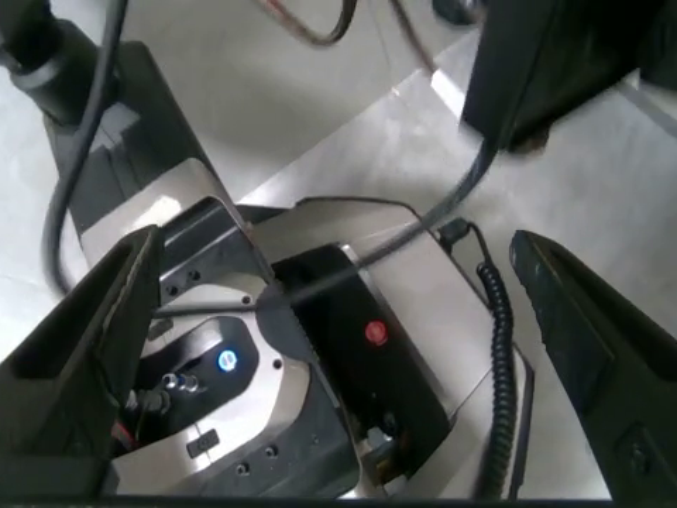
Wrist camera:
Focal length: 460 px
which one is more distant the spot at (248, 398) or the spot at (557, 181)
The spot at (557, 181)
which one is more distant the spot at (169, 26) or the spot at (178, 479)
The spot at (169, 26)
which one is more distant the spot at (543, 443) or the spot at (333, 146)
The spot at (333, 146)
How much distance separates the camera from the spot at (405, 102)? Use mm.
871 millimetres
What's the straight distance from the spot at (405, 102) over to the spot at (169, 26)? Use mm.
448 millimetres
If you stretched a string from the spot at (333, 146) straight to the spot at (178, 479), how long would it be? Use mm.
650 millimetres
